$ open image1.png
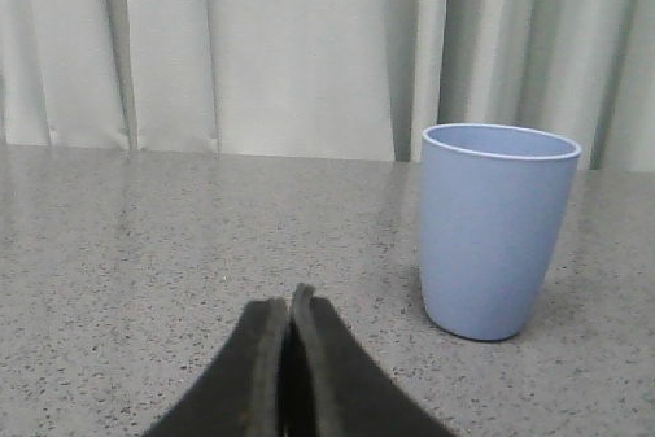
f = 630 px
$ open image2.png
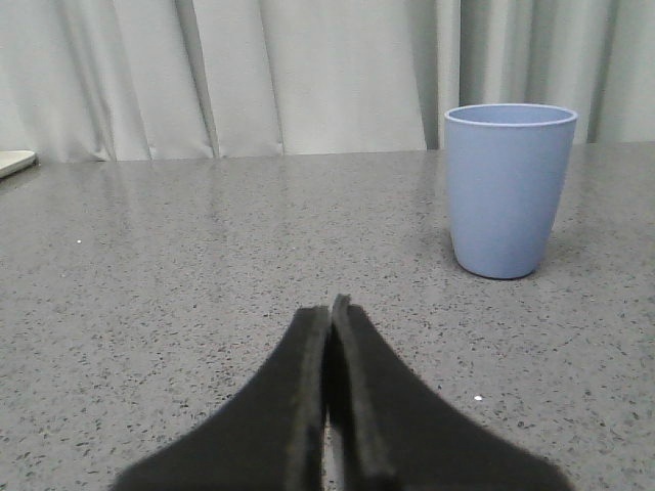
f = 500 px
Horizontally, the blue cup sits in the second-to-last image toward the right.
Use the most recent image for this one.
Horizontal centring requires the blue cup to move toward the left.
